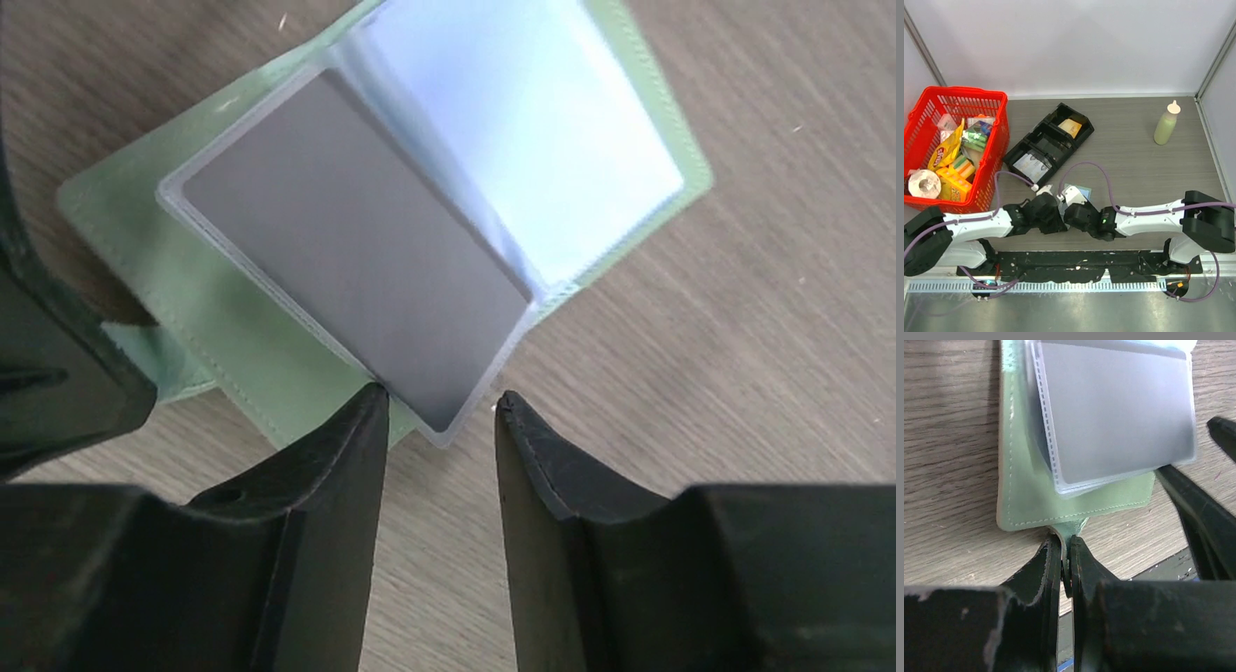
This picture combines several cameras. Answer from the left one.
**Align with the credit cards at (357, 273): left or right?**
Left

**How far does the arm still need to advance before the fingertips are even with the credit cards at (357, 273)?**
2.6 cm

